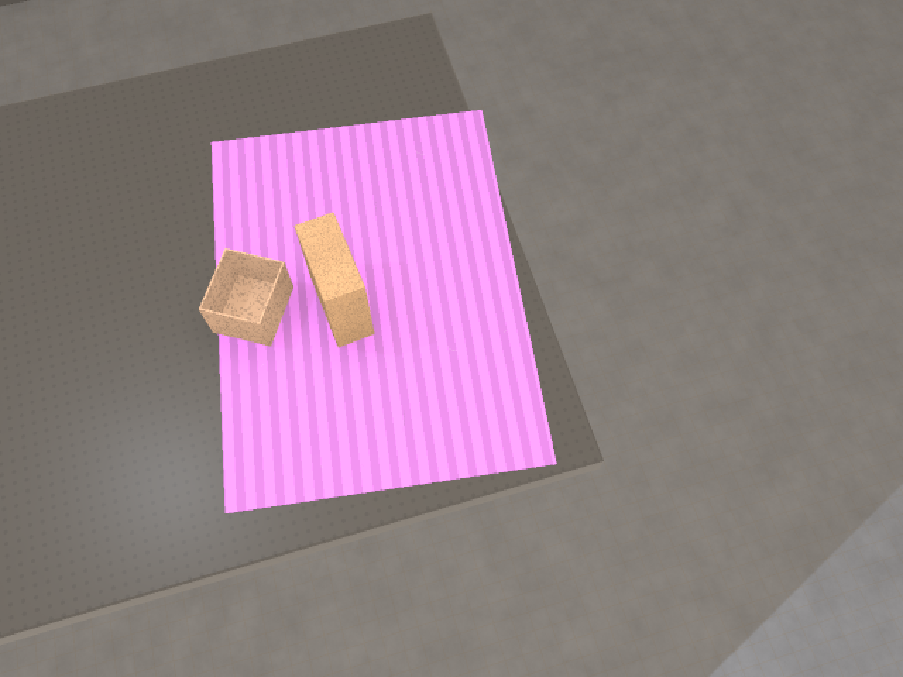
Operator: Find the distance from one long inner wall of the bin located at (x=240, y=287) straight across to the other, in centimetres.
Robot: 5.4
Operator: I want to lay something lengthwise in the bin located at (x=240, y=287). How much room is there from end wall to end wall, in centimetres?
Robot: 6.1
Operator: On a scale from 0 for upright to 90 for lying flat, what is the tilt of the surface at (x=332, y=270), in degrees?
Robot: 90
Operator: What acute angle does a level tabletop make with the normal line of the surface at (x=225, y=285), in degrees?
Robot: 1
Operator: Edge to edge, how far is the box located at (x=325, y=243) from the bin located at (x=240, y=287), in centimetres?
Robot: 1.8
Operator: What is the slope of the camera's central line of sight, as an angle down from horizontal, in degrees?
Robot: 66
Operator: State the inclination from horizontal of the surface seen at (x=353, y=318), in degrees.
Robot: 90
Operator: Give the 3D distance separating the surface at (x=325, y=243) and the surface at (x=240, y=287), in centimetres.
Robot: 13.3
